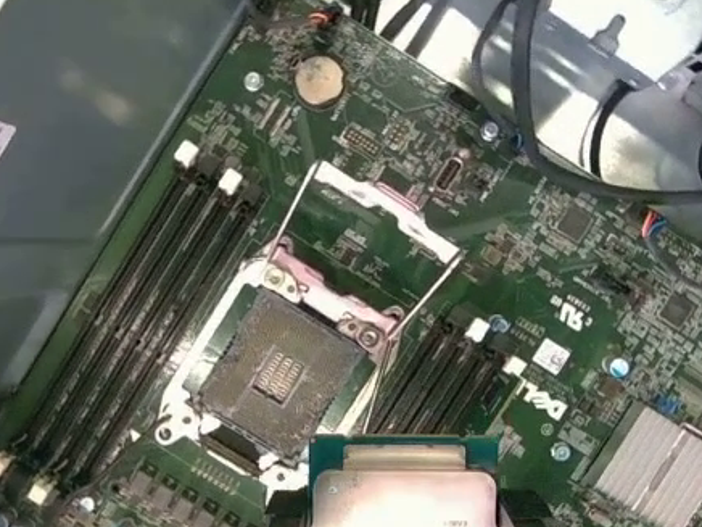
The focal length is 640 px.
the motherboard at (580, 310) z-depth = 0.272 metres
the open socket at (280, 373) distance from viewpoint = 0.270 metres
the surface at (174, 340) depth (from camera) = 0.271 metres
